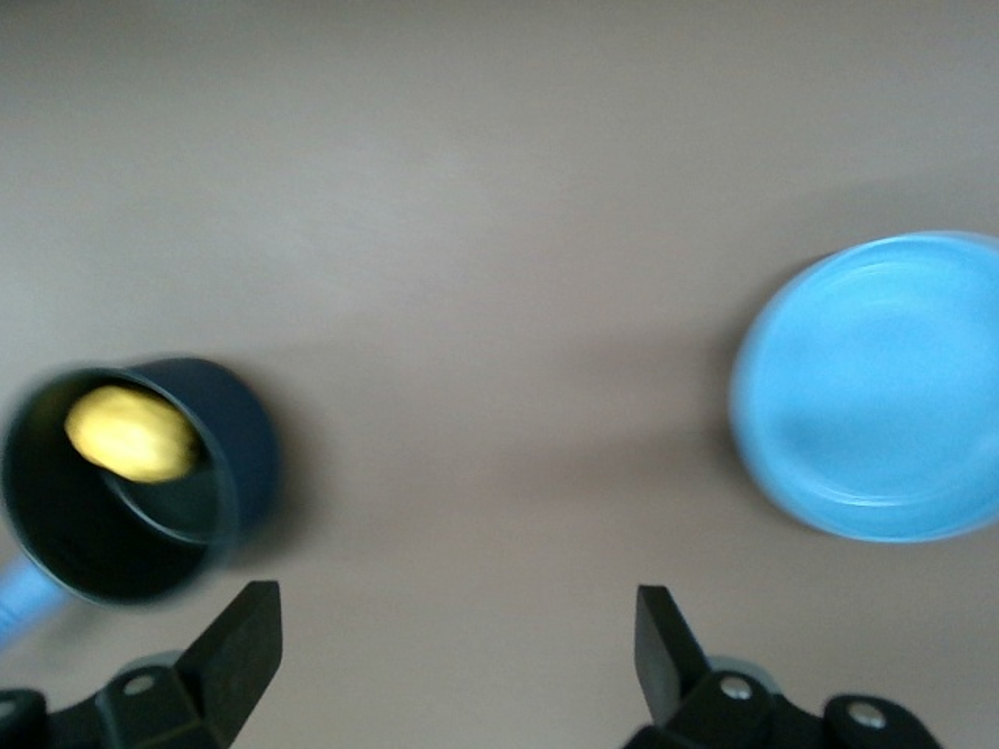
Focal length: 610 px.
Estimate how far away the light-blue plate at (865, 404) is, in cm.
40.3
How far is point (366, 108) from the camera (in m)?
0.414
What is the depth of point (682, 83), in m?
0.387
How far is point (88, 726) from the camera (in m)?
0.099
